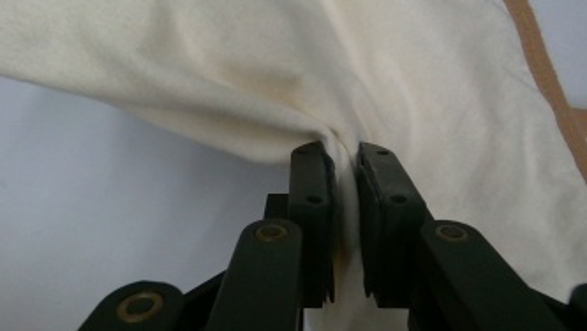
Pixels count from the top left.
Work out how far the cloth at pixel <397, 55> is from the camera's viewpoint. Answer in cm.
Maybe 14 cm.
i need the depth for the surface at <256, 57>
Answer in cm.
I'd estimate 13 cm.
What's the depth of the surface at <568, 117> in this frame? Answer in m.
Estimated at 0.13 m.
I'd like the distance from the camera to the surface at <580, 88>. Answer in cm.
About 14 cm.
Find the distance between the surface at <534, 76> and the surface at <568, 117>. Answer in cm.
About 2 cm.
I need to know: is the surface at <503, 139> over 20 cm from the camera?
No.
